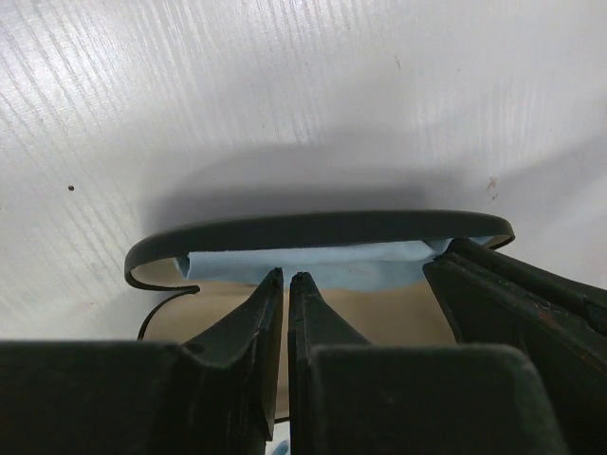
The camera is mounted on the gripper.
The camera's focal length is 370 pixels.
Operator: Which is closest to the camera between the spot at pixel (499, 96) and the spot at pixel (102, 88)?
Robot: The spot at pixel (102, 88) is closer.
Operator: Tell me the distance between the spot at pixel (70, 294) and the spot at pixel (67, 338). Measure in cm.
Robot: Estimated: 2.5 cm.
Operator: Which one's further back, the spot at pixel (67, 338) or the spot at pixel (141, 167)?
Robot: The spot at pixel (67, 338) is the more distant one.
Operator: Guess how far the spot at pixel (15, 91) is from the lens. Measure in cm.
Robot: 11.5 cm or so.
